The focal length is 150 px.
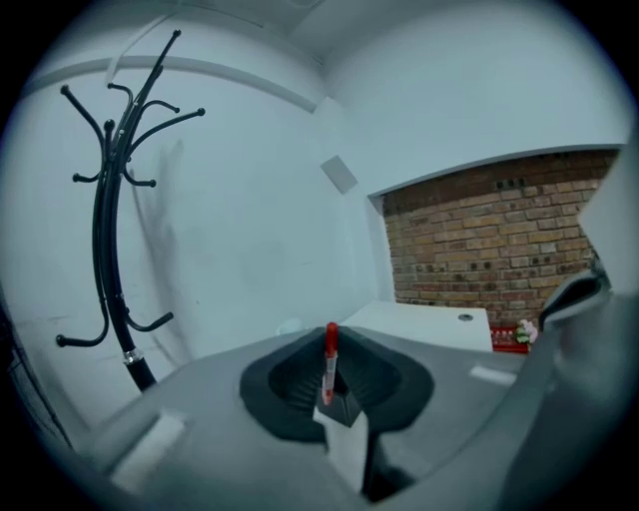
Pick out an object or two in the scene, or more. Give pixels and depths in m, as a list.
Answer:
- red pen [328, 352]: 0.100 m

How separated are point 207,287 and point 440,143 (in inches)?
44.49

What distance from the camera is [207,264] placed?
16.49 inches

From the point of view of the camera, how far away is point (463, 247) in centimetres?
62.9

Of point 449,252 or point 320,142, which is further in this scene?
point 320,142

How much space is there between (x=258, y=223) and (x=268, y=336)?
1.470ft

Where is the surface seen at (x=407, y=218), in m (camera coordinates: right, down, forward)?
(0.509, -0.211, 0.835)

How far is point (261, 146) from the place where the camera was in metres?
0.575

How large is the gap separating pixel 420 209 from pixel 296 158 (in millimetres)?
752

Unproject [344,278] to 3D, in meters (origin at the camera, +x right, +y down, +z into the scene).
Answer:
(0.120, 0.151, 0.851)

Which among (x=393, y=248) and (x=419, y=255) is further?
(x=393, y=248)

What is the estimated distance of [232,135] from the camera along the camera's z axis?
0.482 metres

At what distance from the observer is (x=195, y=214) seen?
40.1 centimetres

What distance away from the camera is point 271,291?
56.1cm

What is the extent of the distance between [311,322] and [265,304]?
244 millimetres

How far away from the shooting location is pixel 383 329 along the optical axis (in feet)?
1.760

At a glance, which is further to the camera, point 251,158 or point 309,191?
point 309,191

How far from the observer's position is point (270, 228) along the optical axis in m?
0.586
